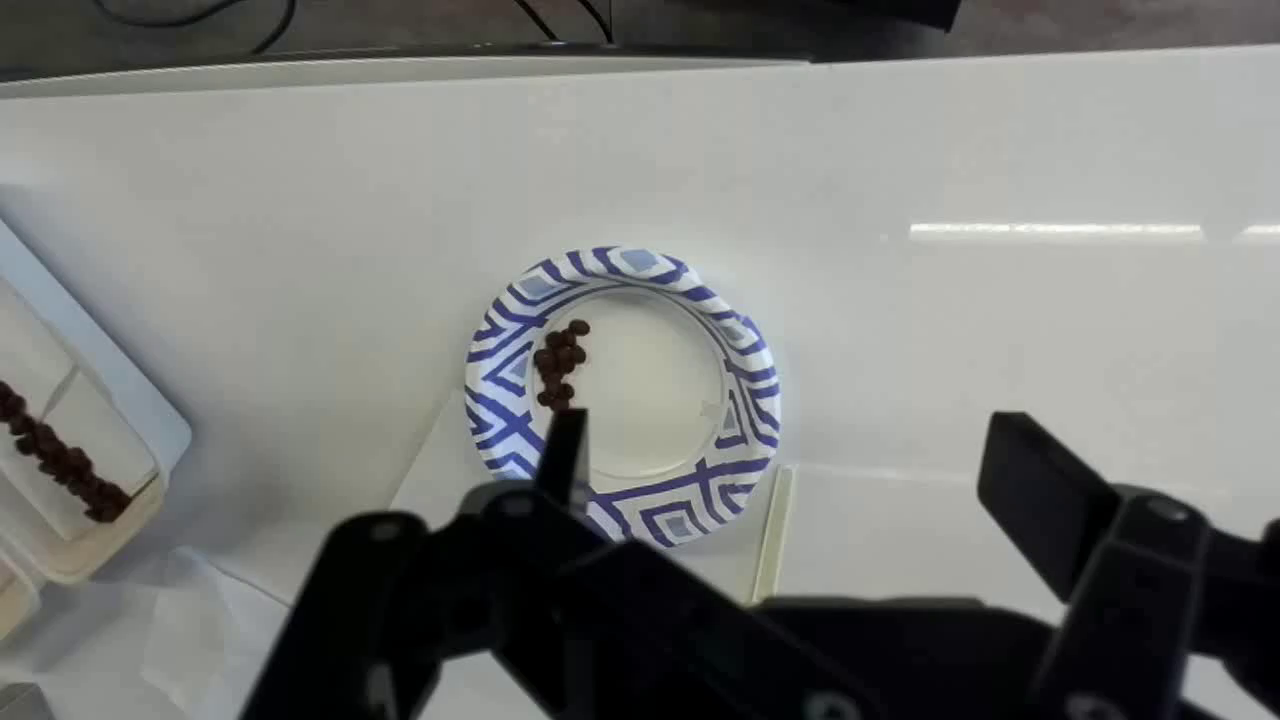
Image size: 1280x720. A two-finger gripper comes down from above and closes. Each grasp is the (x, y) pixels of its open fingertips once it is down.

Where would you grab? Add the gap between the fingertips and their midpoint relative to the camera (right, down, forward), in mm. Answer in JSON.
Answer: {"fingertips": [[485, 287], [566, 338]], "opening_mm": 47, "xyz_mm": [-58, -25, 360]}

